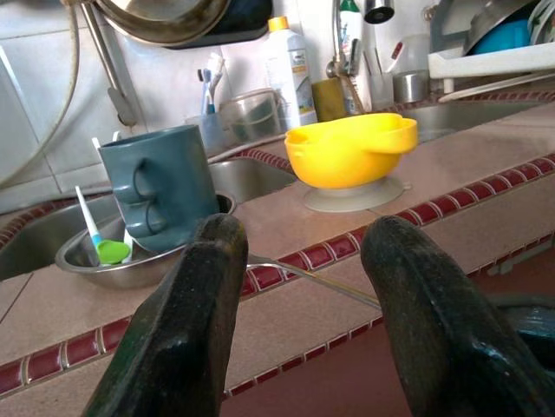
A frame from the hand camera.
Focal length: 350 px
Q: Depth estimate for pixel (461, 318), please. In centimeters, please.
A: 6 centimeters
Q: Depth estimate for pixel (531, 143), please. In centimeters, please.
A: 36 centimeters
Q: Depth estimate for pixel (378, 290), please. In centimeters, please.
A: 10 centimeters
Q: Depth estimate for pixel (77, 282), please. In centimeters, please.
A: 28 centimeters
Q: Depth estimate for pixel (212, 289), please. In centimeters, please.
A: 7 centimeters
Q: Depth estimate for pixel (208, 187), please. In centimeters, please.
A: 29 centimeters
